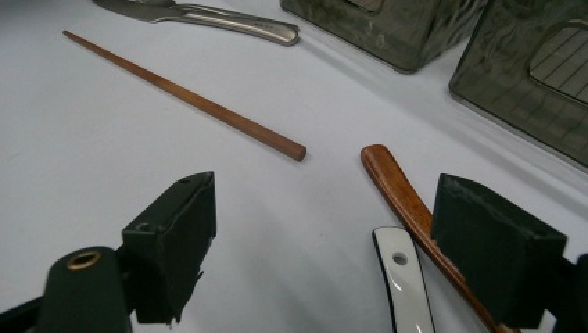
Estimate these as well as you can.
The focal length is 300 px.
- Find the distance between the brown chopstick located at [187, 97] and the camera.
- 20 cm
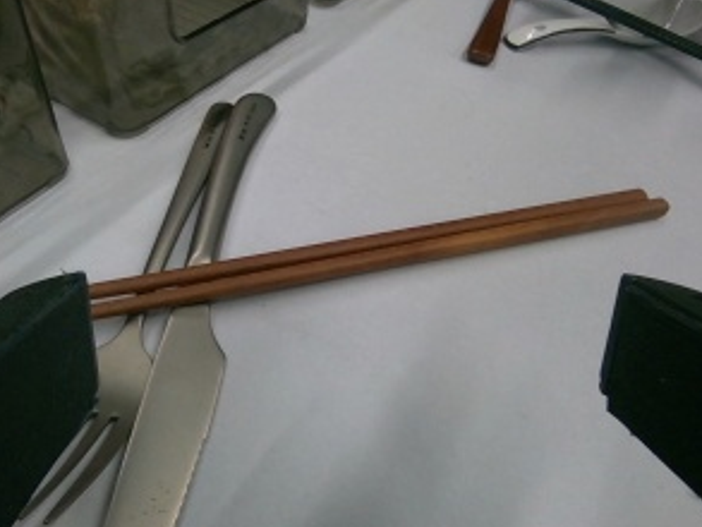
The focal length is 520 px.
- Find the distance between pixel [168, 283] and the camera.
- 17 cm
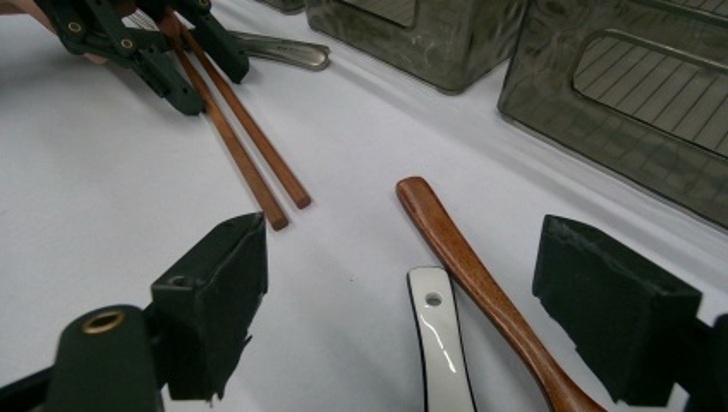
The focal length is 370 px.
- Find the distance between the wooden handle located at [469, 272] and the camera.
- 15 cm
